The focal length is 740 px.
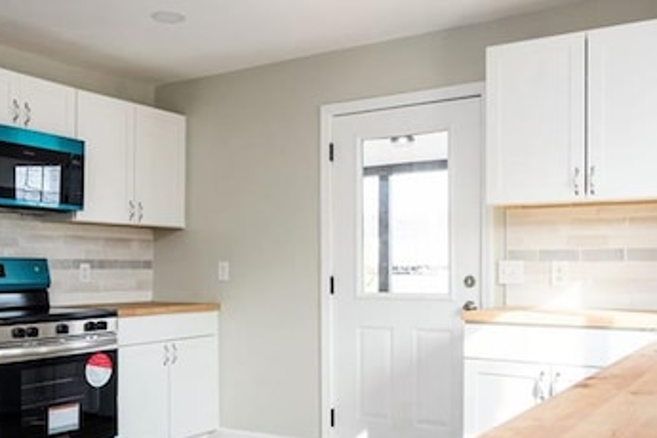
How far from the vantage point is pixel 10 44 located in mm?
4071

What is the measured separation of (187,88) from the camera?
493 cm

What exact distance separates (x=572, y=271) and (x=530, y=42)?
1085mm

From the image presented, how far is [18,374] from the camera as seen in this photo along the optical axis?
328cm

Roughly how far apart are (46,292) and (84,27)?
141cm

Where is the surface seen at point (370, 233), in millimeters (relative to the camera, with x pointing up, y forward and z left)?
(-83, 4207, -234)

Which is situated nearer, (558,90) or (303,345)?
(558,90)

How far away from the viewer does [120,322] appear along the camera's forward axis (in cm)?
390

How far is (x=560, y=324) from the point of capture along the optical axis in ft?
9.80

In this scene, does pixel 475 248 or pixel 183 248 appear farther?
pixel 183 248

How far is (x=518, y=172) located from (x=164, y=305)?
221cm

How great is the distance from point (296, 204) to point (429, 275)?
37.2 inches

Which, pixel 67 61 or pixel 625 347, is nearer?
pixel 625 347

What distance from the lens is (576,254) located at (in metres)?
3.58

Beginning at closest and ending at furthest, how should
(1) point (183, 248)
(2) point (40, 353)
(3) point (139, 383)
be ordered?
(2) point (40, 353), (3) point (139, 383), (1) point (183, 248)

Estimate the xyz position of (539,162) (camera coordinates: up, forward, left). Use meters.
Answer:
(0.25, 3.37, -0.94)

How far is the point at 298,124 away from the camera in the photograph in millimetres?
4465

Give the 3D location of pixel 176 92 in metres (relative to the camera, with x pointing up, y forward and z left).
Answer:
(0.85, 4.99, 1.03)

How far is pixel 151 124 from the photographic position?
4596 millimetres

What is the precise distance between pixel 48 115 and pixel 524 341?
2.69 meters

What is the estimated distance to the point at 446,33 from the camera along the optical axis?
4.00m

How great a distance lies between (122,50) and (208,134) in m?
0.82

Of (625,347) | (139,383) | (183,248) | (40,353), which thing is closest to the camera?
(625,347)
